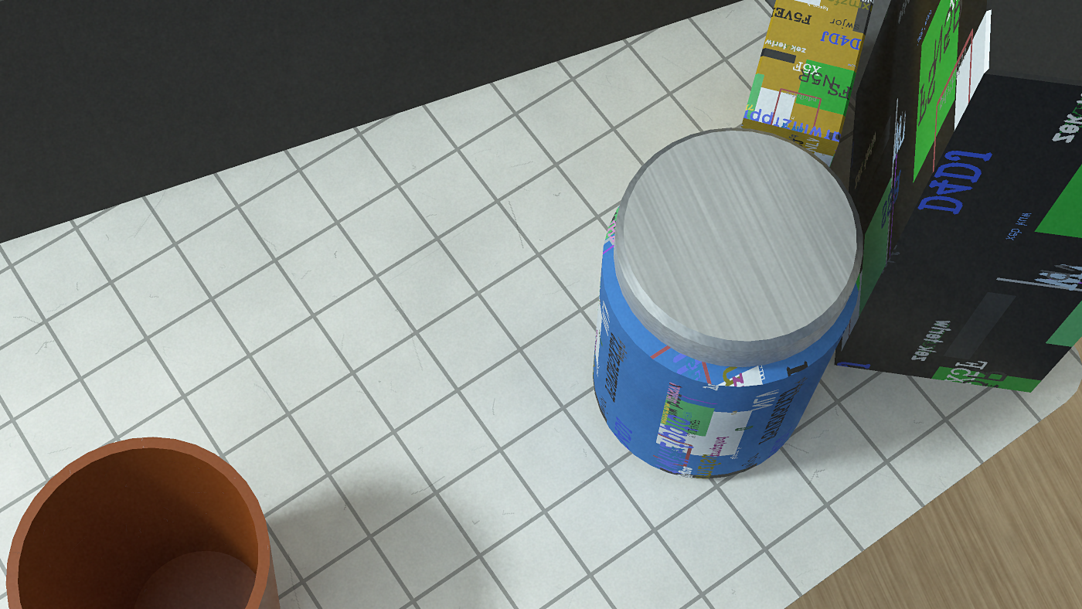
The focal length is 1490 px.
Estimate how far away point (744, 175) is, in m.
0.38
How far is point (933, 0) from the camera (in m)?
0.39
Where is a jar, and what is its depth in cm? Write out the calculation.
Pixel: (723, 299)
Edges: (603, 247), (832, 355)
Size in pixels = √((832 - 603)² + (355 - 247)²) = 253 px
True size ≈ 6.6 cm
Depth = focal length · true size / size in pixels = 1490 · 6.6 / 253 = 38.9 cm
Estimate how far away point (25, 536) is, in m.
0.38
